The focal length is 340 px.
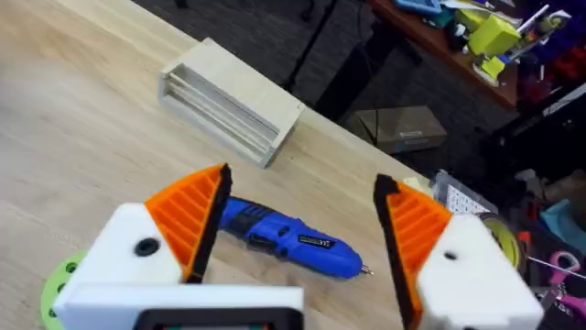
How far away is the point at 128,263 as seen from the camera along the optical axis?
0.111 m

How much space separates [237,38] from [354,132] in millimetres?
892

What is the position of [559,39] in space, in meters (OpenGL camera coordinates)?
(2.400, 1.098, -3.055)

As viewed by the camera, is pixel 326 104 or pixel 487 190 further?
pixel 487 190

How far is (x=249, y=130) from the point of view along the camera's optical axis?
0.478 metres

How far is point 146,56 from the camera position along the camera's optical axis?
51.0 centimetres

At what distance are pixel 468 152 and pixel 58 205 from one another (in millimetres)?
2466

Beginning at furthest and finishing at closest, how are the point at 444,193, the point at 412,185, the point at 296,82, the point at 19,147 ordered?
1. the point at 296,82
2. the point at 444,193
3. the point at 412,185
4. the point at 19,147

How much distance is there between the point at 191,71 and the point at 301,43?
190.5cm

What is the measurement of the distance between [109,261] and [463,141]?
262.0 cm

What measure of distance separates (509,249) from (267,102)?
43.9cm

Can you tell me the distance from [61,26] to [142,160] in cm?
24.4

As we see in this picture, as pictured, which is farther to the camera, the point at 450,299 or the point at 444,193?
the point at 444,193

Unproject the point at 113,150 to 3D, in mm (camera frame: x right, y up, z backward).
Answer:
(-225, 11, -410)

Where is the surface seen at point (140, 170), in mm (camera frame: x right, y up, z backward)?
(-192, -12, -411)

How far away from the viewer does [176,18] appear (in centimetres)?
186.3

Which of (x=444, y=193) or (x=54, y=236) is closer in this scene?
(x=54, y=236)

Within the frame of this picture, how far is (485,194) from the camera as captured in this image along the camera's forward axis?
6.784ft

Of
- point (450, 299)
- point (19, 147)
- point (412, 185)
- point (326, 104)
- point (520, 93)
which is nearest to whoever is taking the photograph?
point (450, 299)

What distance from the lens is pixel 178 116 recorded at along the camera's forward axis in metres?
0.475

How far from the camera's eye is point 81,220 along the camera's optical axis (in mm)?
355

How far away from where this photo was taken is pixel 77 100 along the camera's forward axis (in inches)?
16.76

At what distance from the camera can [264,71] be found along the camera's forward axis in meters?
1.938
